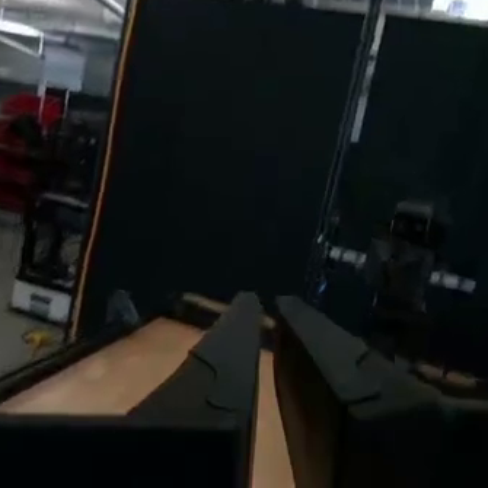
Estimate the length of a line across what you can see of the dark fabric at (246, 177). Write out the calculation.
Physical size ≈ 78.4 cm
Opposite edges: (110, 155), (325, 190)
Size in the image = √((325 − 110)² + (190 − 155)²) = 218 px
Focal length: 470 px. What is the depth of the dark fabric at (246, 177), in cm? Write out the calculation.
Depth = focal length × physical size / size in the image = 470 × 78.4 / 218 = 169.0 cm
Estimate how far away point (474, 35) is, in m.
1.32
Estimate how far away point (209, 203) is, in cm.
161.4
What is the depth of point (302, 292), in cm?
151.5
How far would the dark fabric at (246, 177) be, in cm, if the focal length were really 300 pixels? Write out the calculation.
Depth = focal length × physical size / size in the image = 300 × 78.4 / 218 = 107.9 cm
